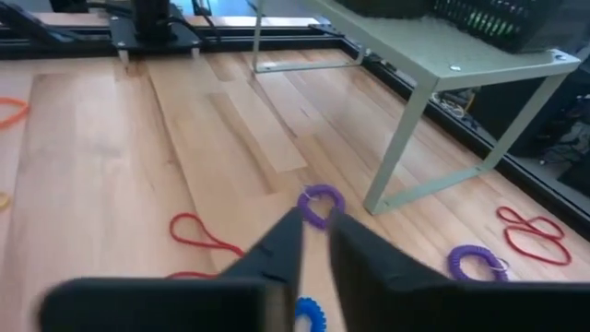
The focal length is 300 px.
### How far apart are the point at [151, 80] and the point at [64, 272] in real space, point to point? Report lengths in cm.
29.2

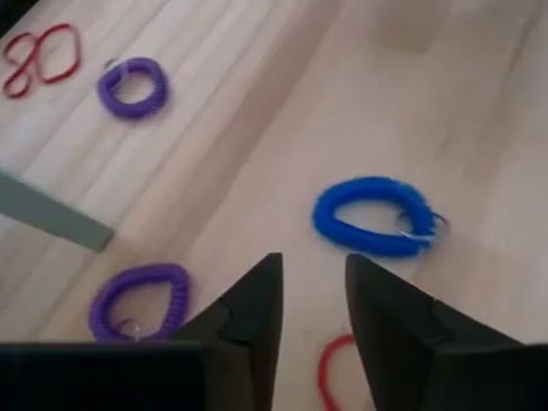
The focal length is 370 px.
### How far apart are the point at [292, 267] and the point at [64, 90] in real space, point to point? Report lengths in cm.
22.5

